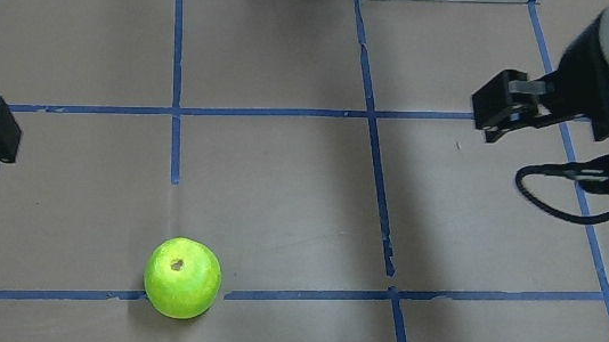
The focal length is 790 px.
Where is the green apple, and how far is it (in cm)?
(183, 277), 79.1 cm
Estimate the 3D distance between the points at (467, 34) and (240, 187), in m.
0.38
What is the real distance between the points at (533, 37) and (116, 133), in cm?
56.2
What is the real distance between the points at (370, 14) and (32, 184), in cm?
49.6
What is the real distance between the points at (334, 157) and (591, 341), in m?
0.34
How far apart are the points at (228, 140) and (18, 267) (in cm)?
28.2
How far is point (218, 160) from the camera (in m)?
0.94
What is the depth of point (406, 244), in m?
0.90
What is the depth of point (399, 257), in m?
0.89
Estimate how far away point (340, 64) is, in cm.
102.1
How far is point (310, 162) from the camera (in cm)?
94.4
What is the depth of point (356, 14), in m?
1.06
